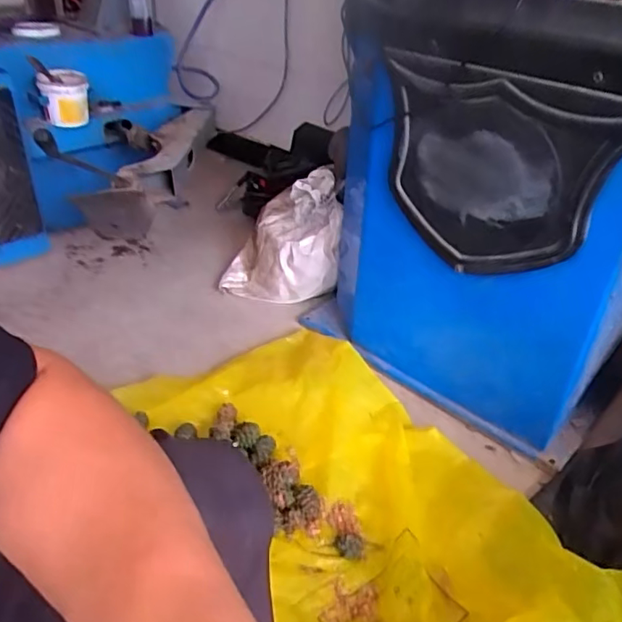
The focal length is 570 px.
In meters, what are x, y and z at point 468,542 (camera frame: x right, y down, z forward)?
(0.247, 0.363, 0.890)

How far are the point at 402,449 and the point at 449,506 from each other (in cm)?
14.5

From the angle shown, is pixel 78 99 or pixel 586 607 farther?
pixel 78 99

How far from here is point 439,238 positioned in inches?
39.75

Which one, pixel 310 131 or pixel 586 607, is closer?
pixel 586 607

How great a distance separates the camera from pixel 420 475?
1016mm

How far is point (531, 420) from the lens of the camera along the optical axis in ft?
3.51

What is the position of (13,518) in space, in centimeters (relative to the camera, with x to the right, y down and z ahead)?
(-14.7, 10.3, 28.1)

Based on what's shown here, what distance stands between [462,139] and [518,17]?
0.18 m

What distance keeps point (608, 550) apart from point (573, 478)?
12.7cm

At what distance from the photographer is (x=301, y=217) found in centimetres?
141.6

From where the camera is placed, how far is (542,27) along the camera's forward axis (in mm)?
817

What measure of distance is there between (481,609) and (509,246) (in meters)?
0.55

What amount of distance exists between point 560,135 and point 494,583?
0.67 m

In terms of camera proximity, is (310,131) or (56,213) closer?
(56,213)

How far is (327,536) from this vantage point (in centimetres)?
92.3

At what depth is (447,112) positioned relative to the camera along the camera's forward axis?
90.4 cm

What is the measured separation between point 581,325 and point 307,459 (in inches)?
21.11

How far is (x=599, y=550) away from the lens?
3.123 feet

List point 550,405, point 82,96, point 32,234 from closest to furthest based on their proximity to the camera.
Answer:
point 550,405
point 82,96
point 32,234

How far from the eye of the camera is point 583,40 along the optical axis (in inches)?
32.28

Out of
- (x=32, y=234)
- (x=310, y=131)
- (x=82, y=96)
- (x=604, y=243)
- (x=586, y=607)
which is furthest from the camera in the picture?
(x=310, y=131)

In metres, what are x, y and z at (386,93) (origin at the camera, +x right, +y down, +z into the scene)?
(0.130, -0.373, 0.971)
